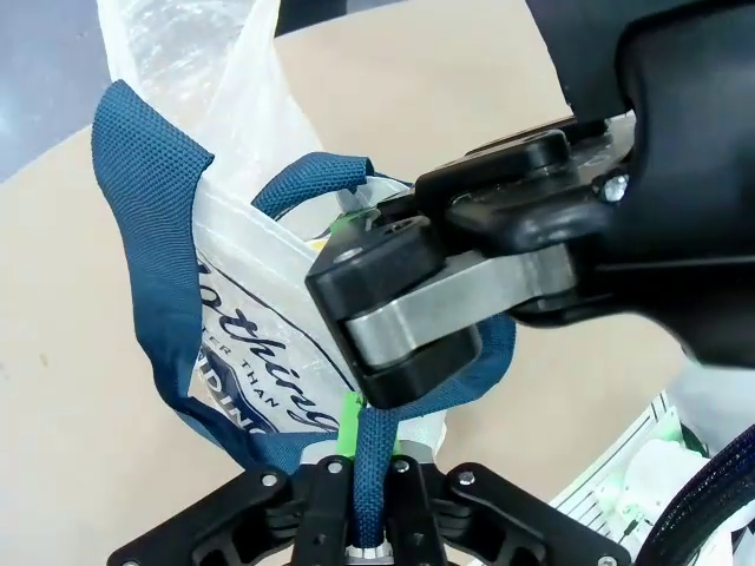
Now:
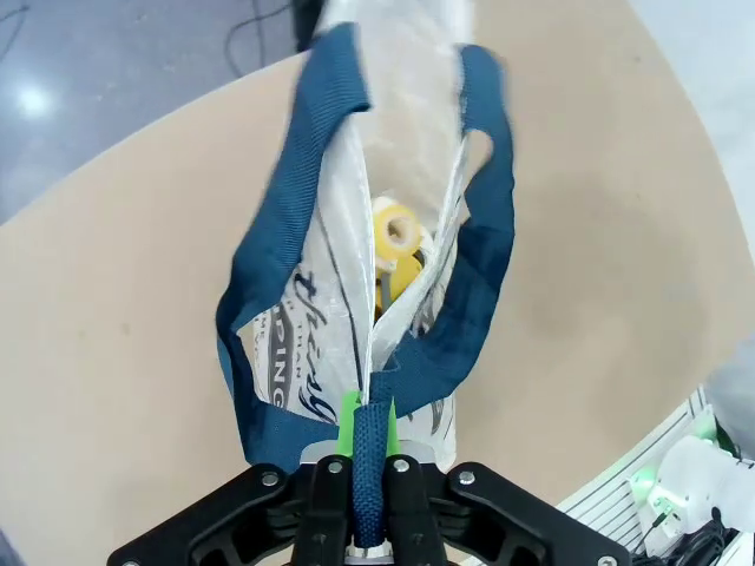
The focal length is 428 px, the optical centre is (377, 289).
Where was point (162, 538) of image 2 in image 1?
on the gripper
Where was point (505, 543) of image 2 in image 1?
on the gripper
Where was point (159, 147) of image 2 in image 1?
[76, 166]
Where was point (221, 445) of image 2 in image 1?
[153, 486]
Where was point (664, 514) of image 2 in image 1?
[636, 521]
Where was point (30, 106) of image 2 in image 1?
out of view
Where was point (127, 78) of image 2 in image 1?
[64, 101]
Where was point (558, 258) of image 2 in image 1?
hidden
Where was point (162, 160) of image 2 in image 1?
[78, 180]
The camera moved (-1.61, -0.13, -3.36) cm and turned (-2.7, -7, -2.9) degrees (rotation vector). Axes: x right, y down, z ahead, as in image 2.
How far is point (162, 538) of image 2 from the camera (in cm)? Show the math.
In image 1: it moves with the camera, so can't triangulate
Depth ≈ 7.7 cm
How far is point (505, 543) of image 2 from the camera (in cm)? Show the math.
In image 1: it moves with the camera, so can't triangulate
Depth ≈ 8.9 cm
